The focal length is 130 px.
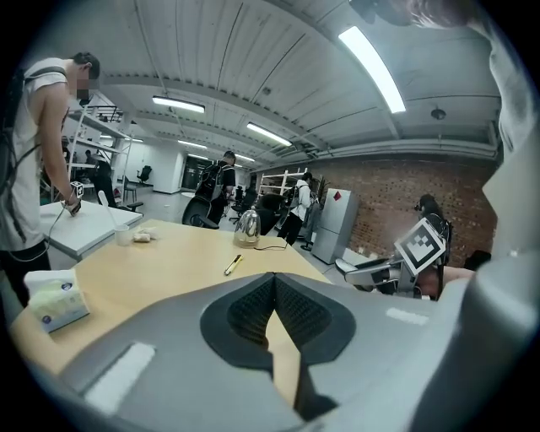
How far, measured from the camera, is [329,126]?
7.787 feet

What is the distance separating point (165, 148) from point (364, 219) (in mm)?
7260

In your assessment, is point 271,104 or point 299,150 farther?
point 299,150

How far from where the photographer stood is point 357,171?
255.1 cm

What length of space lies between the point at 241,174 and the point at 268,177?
1165 millimetres

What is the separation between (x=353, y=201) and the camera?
7.391 ft

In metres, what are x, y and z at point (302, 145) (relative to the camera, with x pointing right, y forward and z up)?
(0.924, 3.544, 2.008)

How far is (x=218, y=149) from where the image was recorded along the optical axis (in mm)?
4728

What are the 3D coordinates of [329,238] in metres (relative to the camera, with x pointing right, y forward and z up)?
(1.148, 2.383, -0.534)

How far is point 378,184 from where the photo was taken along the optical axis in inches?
83.72

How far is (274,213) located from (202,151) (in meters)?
5.195

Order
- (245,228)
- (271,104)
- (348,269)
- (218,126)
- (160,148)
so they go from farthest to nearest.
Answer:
(160,148)
(218,126)
(271,104)
(245,228)
(348,269)

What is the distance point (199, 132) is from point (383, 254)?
6.222 metres

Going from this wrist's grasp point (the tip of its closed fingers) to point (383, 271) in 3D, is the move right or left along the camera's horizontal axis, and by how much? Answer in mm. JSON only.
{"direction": "right", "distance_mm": 189}

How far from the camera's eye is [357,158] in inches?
100.77

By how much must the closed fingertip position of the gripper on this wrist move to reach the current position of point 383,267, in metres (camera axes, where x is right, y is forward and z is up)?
(0.189, 0.061, -0.046)

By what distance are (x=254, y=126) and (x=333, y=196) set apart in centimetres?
227.3

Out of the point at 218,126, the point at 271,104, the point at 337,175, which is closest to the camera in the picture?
the point at 271,104

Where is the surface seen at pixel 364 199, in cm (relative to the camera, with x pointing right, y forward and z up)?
(197.2, 237.3, 26.0)

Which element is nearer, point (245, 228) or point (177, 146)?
point (245, 228)

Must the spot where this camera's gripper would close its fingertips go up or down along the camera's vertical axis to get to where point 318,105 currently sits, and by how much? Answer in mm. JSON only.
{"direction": "up", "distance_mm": 1978}

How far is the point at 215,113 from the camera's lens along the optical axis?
8.731 ft

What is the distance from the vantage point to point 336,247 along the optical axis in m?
2.301

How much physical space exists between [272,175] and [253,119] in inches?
83.79

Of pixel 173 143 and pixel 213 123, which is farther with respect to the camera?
pixel 173 143

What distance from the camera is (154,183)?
13.786ft

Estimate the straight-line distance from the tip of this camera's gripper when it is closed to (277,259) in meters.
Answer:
0.586
